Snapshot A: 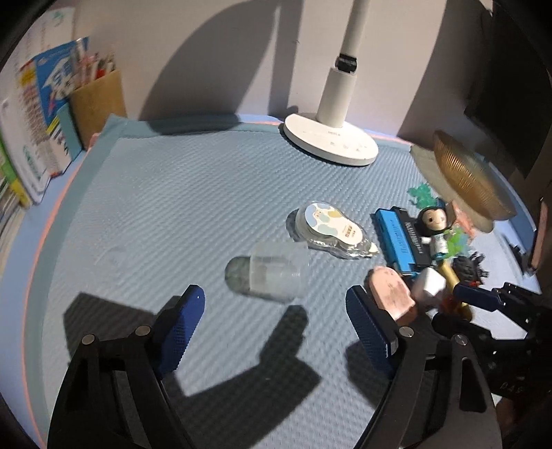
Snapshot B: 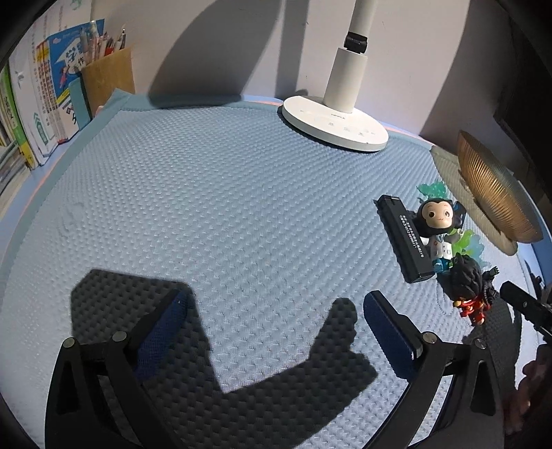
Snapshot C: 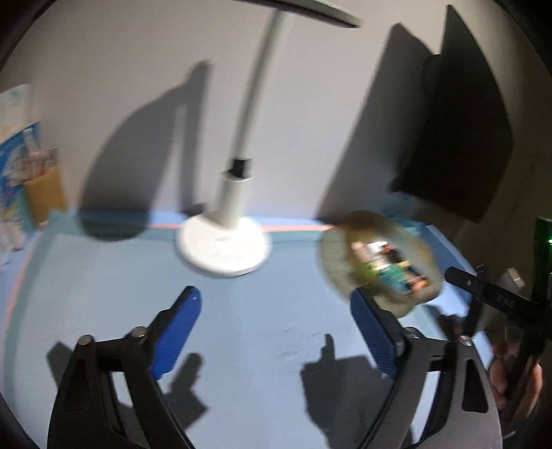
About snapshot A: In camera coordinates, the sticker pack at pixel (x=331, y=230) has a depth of 17 cm.
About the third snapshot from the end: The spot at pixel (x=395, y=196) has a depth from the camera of 25 cm.
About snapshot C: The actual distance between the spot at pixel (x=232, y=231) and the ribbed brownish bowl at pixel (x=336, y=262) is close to 21 cm.
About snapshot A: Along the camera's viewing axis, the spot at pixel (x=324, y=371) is 12 cm out.
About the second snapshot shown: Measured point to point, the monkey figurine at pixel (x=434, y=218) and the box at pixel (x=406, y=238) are 4 cm apart.
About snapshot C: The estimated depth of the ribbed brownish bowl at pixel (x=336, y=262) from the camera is 41 cm.
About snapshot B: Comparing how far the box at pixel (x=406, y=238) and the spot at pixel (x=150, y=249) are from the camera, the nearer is the spot at pixel (x=150, y=249).
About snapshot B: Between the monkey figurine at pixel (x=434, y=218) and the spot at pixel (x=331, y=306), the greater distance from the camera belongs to the monkey figurine at pixel (x=434, y=218).
